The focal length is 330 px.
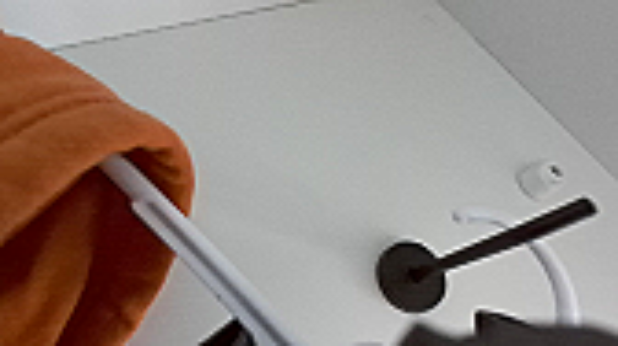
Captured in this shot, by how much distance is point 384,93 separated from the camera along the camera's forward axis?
28.7 cm

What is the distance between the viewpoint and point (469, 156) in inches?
11.15

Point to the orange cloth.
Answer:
(75, 204)

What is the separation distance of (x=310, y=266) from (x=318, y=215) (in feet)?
0.11

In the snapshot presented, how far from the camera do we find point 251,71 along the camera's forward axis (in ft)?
0.83

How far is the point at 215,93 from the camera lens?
9.27 inches

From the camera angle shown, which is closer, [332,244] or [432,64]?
[332,244]

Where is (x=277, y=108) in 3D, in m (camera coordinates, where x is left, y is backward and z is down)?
(0.020, -0.247, -0.055)

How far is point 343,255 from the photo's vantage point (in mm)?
213

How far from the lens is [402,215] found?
0.784 ft

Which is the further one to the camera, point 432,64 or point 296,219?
point 432,64

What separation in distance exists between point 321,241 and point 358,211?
0.118 ft

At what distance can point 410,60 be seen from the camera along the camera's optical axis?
315 millimetres

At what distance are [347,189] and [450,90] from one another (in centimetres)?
16.4

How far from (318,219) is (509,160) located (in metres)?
0.20

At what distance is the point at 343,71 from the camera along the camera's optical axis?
0.930ft

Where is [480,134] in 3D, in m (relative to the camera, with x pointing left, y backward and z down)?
(-0.160, -0.299, -0.044)

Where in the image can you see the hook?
(542, 259)
